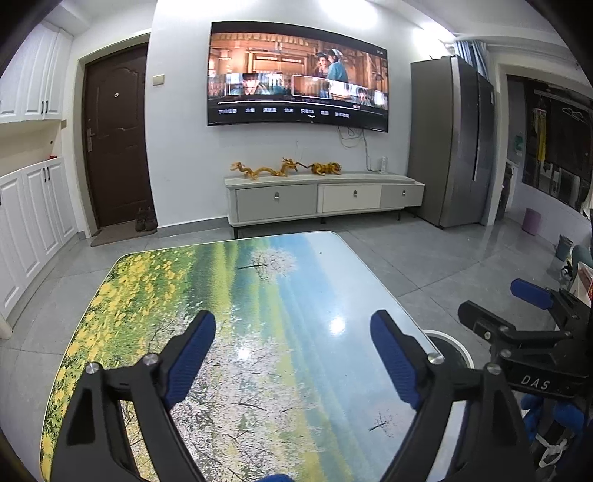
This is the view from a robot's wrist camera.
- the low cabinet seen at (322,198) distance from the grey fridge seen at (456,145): 1.3 m
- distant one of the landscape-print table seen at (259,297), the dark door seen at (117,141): The dark door
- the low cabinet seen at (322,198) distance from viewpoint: 1.7 m
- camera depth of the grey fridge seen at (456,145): 1.5 m
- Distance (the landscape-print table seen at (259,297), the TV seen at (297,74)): 1.7 m
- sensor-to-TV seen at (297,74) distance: 1.3 m
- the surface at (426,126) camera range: 1.7 m
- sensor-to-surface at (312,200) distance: 1.6 m
